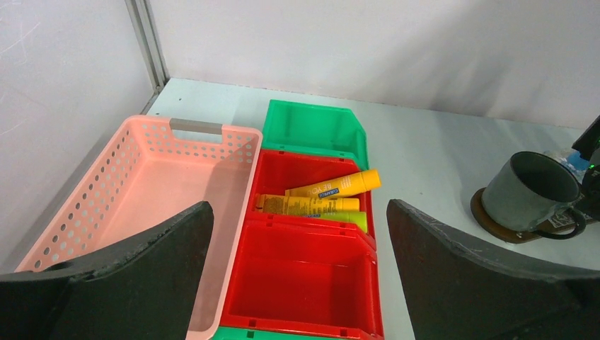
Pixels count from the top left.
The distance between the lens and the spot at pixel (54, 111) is 0.435 metres.
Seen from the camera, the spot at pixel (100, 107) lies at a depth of 0.527 metres.
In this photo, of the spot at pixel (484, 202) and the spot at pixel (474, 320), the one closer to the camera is the spot at pixel (474, 320).
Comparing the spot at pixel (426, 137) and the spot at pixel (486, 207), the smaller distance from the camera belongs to the spot at pixel (486, 207).
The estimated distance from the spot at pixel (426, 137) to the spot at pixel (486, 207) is 0.204 metres.
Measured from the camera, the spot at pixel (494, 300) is 0.067 metres away.
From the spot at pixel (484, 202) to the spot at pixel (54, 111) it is 0.655 metres.
